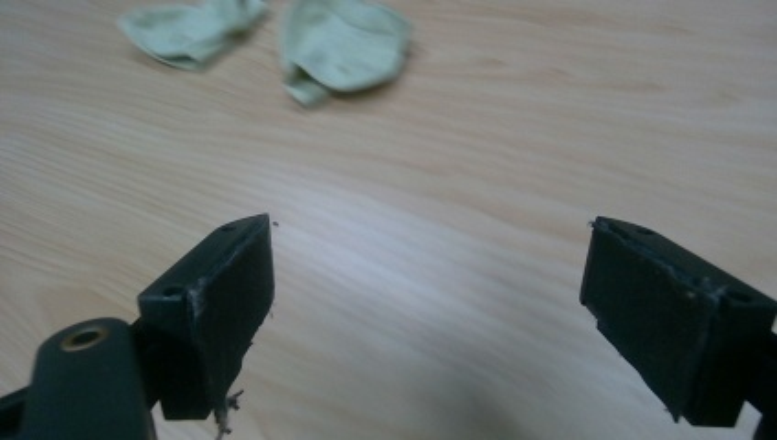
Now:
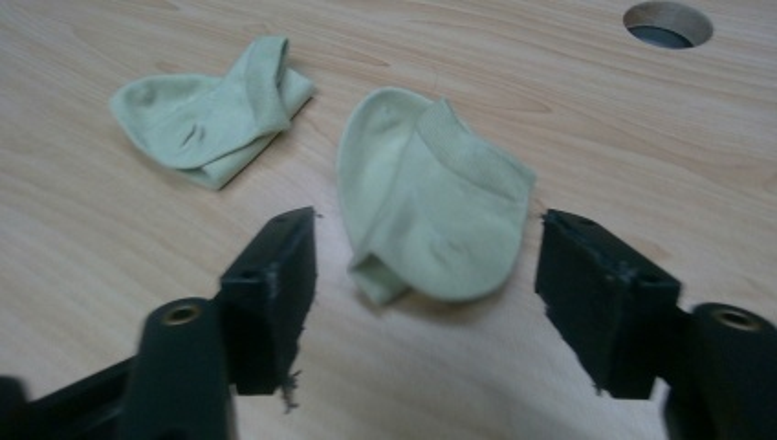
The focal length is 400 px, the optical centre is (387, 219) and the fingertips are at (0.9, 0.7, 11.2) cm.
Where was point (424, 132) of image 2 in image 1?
[343, 16]
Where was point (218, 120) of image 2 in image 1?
[197, 28]
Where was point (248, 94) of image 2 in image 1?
[217, 11]
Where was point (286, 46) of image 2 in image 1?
out of view
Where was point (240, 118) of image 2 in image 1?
[213, 24]
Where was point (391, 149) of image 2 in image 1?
[319, 31]
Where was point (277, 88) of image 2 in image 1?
[239, 3]
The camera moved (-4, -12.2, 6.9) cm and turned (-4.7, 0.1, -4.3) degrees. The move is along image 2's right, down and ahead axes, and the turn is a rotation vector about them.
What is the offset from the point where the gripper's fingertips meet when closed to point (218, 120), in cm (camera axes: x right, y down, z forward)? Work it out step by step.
Same point in image 1: (197, 28)
Lens distortion: small
With the camera's turn undone = (197, 28) rotated by (4.7, -0.1, 4.3) degrees = (204, -29)
Shift in y = -29 - 120 = -149 px
Pixels from centre = -29 - 219 = -248 px
Depth = (focal length * move down - pixels from centre * move ahead) / shift = (400 * (-12.2) - (-248) * 6.9) / (-149) = (-4880 - (-1711.2)) / (-149) = -3168.8 / (-149) = 21.3 cm
Right of the camera = (x - centre x) * depth / focal length = (218 - 387) * 21.3 / 400 = -9.0 cm
Down from the camera = (y - centre y) * depth / focal length = (120 - 219) * 21.3 / 400 = -5.3 cm
From the fingertips = (right, down, depth) - fingertips = (-9.0, -5.3, 21.3) - (0.9, 0.7, 11.2) = (-9.9, -6.0, 10.1) cm
Between the fingers? no
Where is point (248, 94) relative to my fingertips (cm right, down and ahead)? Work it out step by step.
Same point in image 1: (217, 11)
Lens distortion: small
With the camera's turn undone = (217, 11) rotated by (4.7, -0.1, 4.3) degrees = (226, -46)
Shift in y = -46 - 94 = -140 px
Pixels from centre = -46 - 219 = -265 px
Depth = (focal length * move down - pixels from centre * move ahead) / shift = (400 * (-12.2) - (-265) * 6.9) / (-140) = (-4880 - (-1828.5)) / (-140) = -3051.5 / (-140) = 21.8 cm
Right of the camera ~ -7.7 cm
Down from the camera ~ -6.9 cm
From the fingertips = (right, down, depth) - fingertips = (-7.7, -6.9, 21.8) - (0.9, 0.7, 11.2) = (-8.6, -7.6, 10.6) cm
Between the fingers? no
